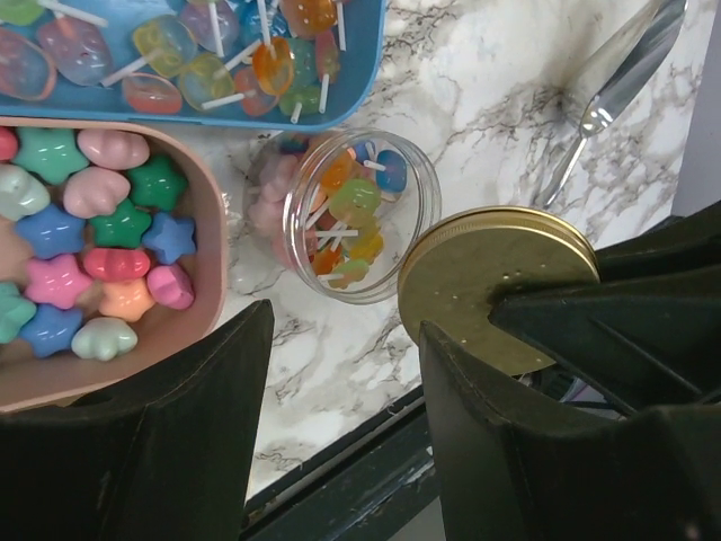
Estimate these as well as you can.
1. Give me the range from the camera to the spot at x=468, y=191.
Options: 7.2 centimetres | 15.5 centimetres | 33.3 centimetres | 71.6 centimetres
33.3 centimetres
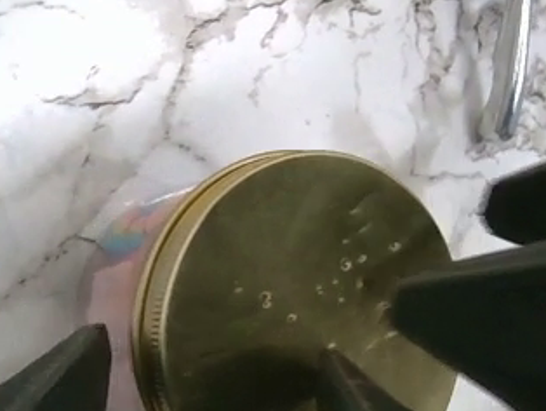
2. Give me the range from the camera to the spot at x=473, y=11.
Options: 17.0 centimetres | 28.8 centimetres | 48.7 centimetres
28.8 centimetres
